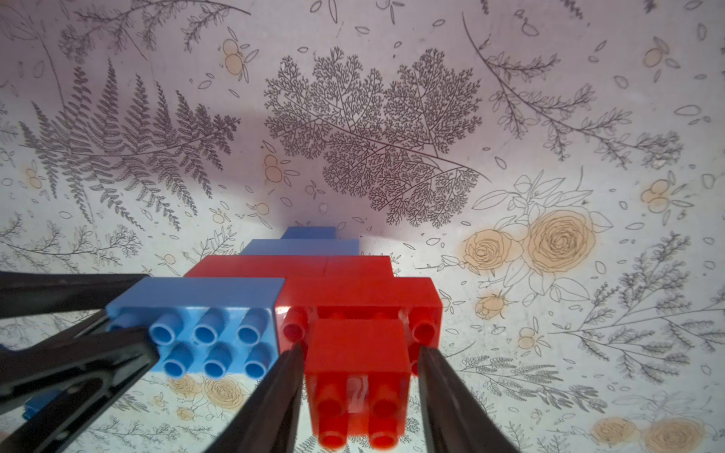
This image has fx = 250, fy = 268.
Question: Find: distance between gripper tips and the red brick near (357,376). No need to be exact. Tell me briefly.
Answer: 2 cm, roughly.

